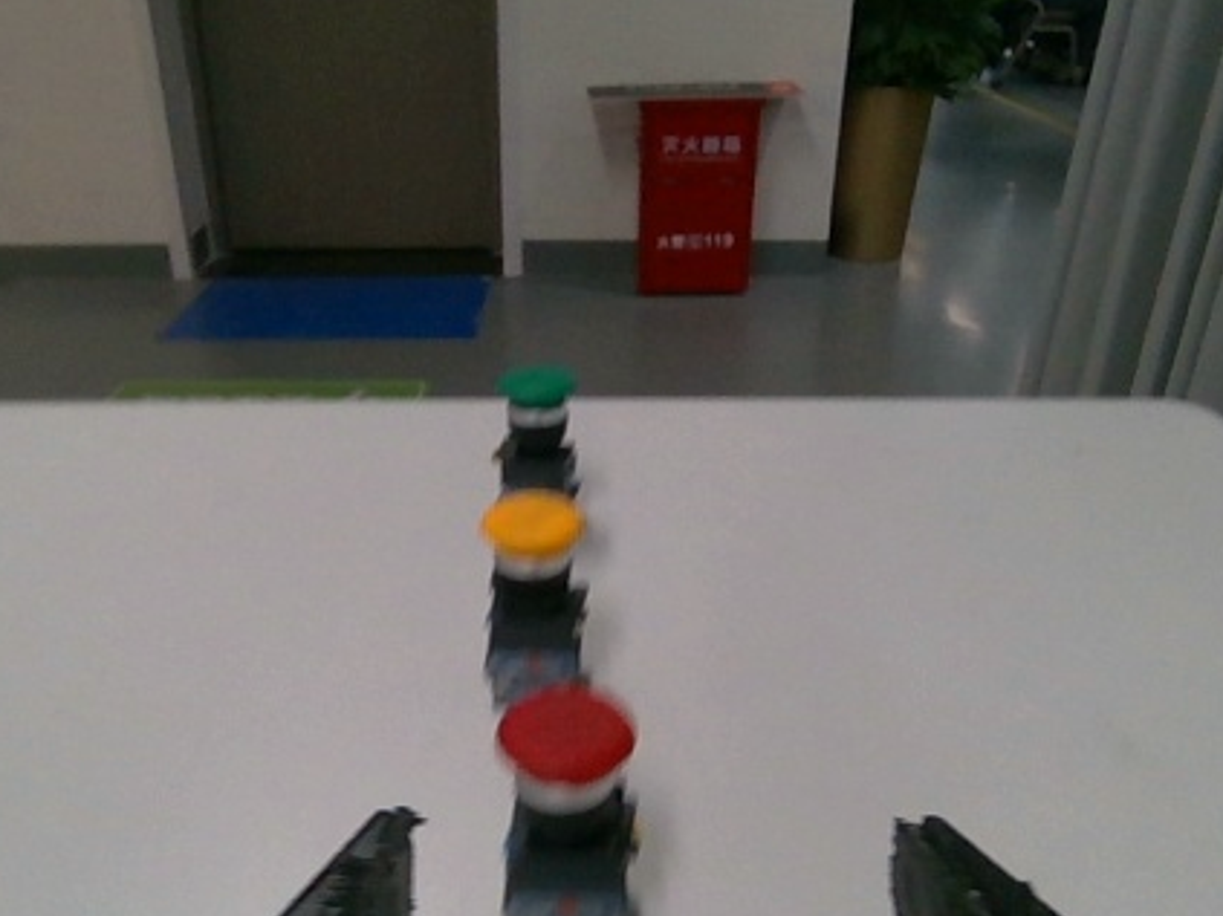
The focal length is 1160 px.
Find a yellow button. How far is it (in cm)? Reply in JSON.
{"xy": [536, 524], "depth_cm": 42.9}
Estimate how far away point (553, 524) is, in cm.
42.9
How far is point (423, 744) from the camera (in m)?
0.419
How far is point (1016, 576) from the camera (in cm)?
53.1
